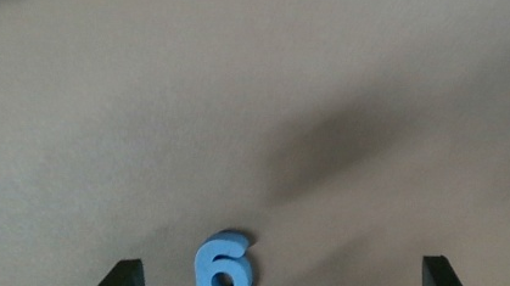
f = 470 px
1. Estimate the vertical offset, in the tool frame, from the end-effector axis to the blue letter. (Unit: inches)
0.8 inches down.
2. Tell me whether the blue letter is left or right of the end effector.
Left.
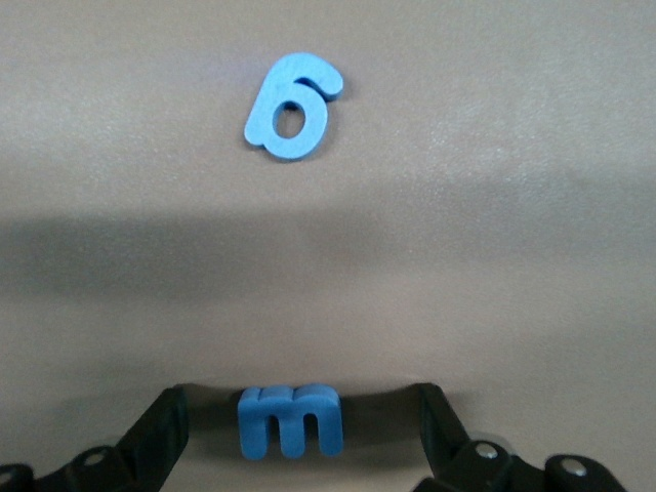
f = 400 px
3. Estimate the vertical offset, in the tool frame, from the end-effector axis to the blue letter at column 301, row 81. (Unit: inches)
4.6 inches up.
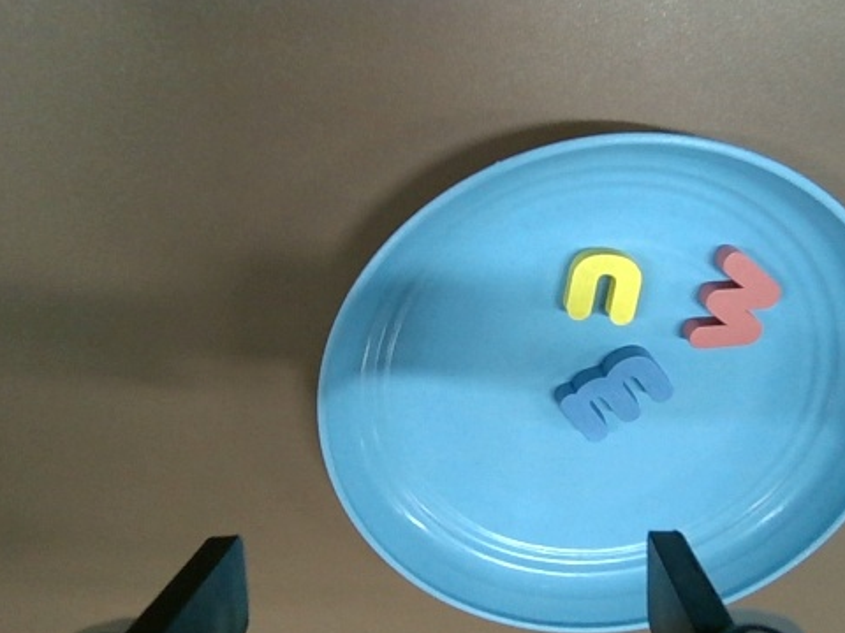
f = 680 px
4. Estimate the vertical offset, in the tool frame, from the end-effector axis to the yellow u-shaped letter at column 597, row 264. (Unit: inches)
2.5 inches up.
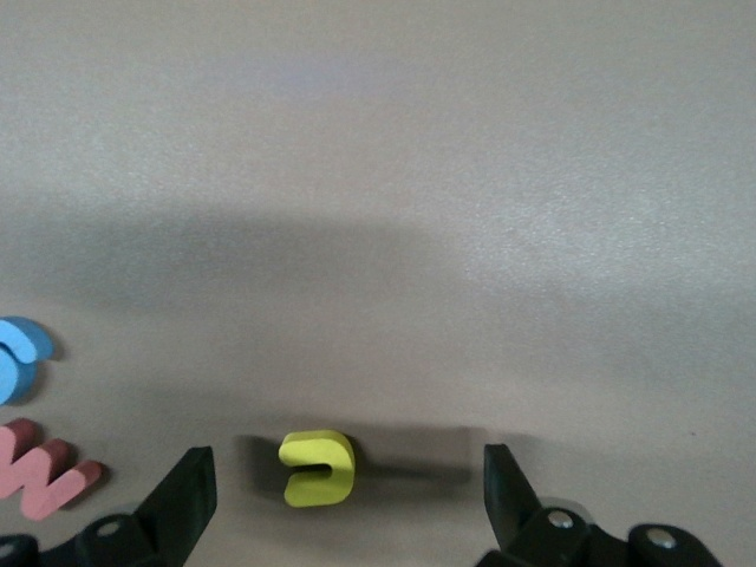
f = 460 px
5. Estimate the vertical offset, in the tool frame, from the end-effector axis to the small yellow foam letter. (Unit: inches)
0.3 inches up.
